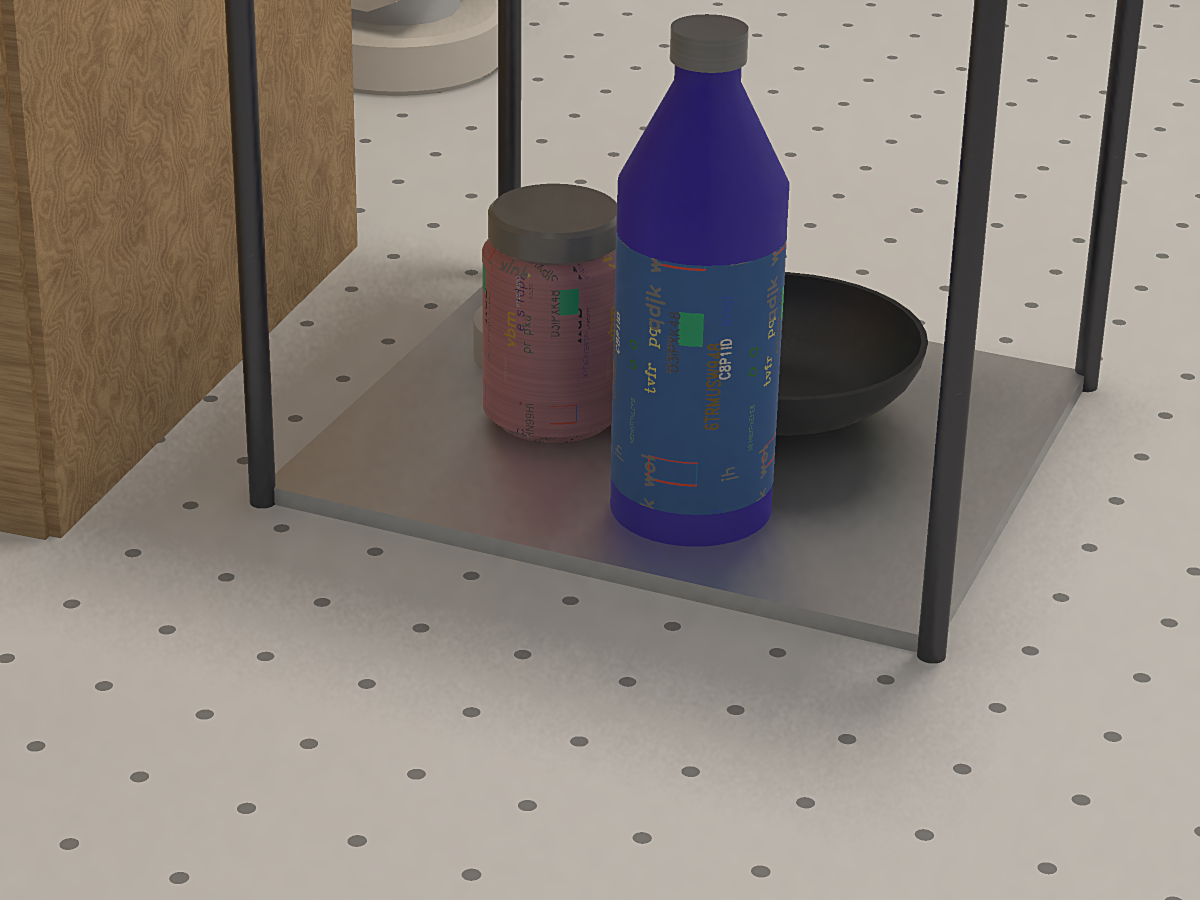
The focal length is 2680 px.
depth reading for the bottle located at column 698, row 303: 104.4cm
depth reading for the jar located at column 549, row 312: 113.7cm
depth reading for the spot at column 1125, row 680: 102.8cm
